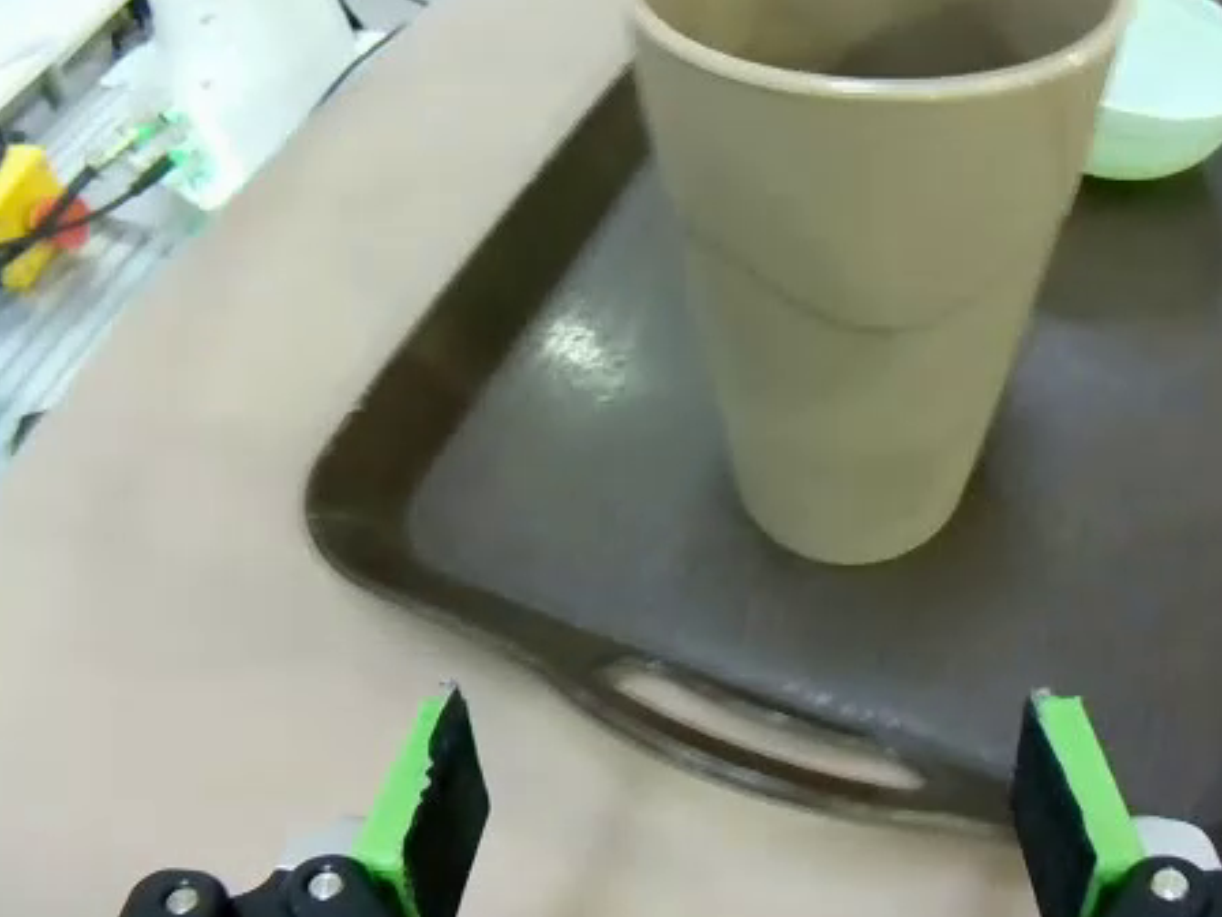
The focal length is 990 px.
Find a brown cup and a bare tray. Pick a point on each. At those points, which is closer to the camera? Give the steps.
Brown cup: at (876, 36), depth ≈ 19.7 cm
Bare tray: at (1155, 547), depth ≈ 26.2 cm
Compare the depths: 19.7 < 26.2
Answer: brown cup
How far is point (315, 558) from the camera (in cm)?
28.0
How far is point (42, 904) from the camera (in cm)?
21.3
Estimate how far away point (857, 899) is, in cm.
21.6
